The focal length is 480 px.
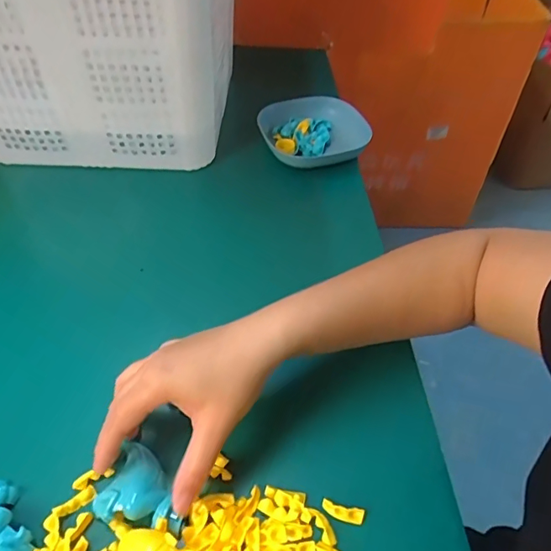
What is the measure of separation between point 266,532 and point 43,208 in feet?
1.784

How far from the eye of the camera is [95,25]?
0.497 metres

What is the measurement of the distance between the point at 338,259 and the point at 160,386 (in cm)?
43.9

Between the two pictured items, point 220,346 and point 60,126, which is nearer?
point 220,346

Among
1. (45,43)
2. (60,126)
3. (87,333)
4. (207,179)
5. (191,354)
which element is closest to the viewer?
(191,354)

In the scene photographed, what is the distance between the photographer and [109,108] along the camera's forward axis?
0.557 m

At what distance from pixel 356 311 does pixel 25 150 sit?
48.3 centimetres

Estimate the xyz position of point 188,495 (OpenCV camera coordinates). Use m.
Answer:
(-0.059, 0.148, 0.324)

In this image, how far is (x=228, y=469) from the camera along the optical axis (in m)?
0.370

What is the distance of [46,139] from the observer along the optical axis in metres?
0.593

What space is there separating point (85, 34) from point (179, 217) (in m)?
0.260

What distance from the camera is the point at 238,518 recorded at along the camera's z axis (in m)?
0.345

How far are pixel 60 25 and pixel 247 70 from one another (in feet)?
1.367

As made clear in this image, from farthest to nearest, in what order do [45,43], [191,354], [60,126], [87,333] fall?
[87,333] → [60,126] → [45,43] → [191,354]

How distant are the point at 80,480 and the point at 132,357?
0.474 metres

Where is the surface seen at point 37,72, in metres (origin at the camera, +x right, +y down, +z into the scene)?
(-0.264, -0.225, 0.532)

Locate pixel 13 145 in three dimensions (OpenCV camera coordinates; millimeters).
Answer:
(-331, -164, 606)

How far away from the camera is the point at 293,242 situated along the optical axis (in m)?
0.699

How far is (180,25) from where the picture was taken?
1.641 feet

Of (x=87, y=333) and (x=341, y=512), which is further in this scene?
(x=87, y=333)

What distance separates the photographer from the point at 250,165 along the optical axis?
64.8cm

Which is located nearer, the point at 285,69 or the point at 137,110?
the point at 137,110

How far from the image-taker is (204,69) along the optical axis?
21.66 inches
